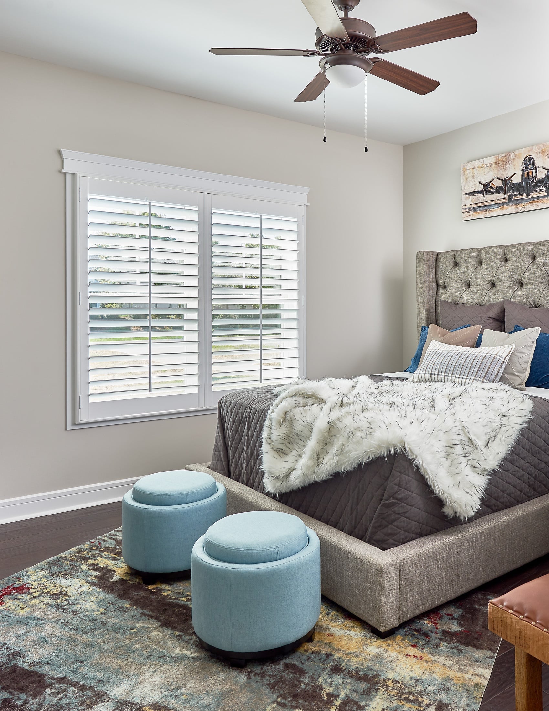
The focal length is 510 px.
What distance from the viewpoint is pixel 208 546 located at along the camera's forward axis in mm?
1693

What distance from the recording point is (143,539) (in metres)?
2.13

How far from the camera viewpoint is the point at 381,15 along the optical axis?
101 inches

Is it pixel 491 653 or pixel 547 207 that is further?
pixel 547 207

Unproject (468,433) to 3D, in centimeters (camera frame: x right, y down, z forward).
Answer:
(77, 31, 202)

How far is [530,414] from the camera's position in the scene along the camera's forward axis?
2.31 metres

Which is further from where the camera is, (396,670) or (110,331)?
(110,331)

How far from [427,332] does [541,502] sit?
1739 millimetres

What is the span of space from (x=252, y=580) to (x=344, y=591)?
1.59 feet

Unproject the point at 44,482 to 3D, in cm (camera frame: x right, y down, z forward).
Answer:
(-139, 76, 309)

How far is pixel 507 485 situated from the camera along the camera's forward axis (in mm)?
2205

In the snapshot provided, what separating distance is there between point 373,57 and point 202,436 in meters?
2.56

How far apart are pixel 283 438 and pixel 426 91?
6.05 ft

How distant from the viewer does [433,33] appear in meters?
2.00

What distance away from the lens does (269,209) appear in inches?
153

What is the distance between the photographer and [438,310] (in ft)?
13.8

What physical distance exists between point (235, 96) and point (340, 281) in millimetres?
1636

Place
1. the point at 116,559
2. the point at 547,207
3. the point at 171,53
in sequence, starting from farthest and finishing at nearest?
the point at 547,207 → the point at 171,53 → the point at 116,559

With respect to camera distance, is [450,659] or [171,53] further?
[171,53]

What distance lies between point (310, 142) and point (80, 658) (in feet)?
12.3

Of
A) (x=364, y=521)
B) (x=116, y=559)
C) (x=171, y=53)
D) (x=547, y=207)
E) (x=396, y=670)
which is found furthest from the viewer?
(x=547, y=207)

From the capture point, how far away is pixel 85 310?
10.4 feet

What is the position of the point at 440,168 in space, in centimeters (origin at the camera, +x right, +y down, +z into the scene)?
(140, -159, 434)
